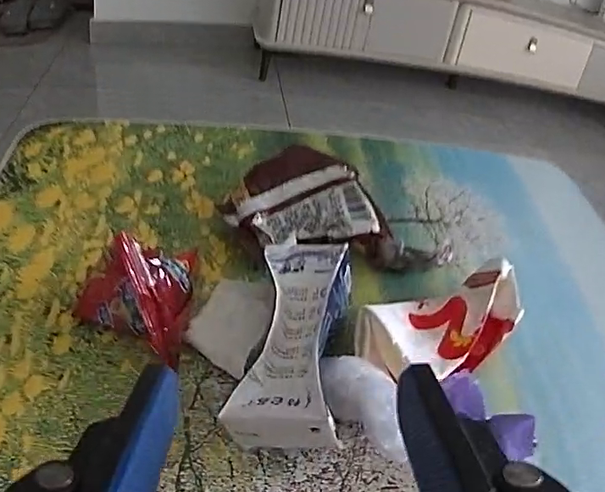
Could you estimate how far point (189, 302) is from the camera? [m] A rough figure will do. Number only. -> 0.30
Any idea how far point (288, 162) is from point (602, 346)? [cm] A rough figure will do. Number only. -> 27
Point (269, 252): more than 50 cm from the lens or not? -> no
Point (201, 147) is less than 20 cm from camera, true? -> no
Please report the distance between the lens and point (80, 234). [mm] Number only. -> 345
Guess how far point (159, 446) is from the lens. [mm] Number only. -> 95
